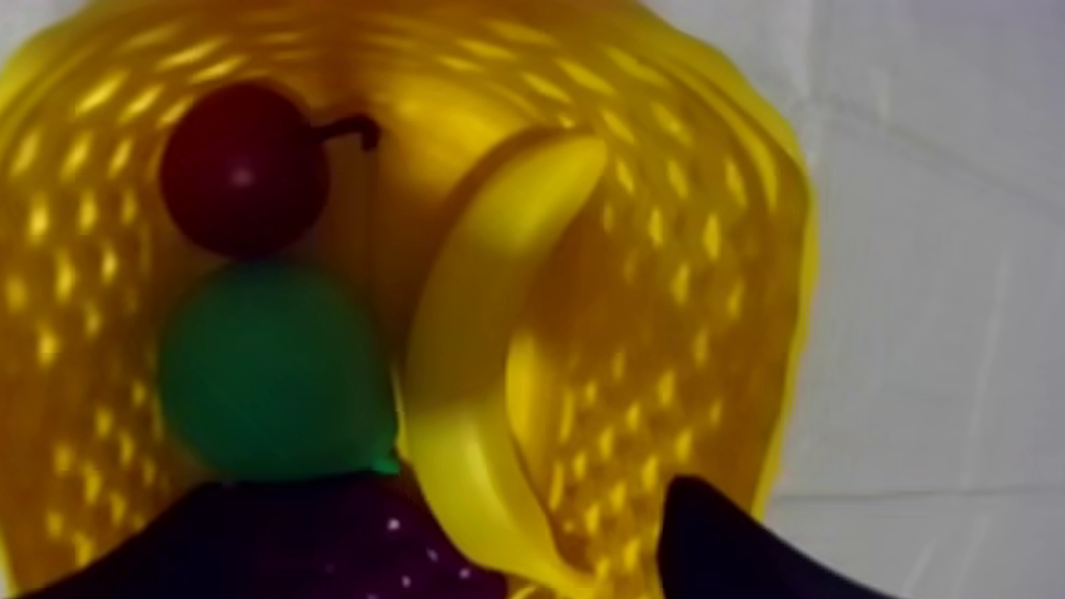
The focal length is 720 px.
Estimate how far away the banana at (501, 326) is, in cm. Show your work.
True size ≈ 13.0 cm
Endpoints: (495, 568), (506, 158)
Size in pixels = √((506 − 495)² + (568 − 158)²) = 410 px
Distance = focal length × true size ÷ size in pixels = 720 × 13.0 ÷ 410 = 22.8 cm
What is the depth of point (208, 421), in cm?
17.8
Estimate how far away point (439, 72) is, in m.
0.195
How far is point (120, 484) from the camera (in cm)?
16.8
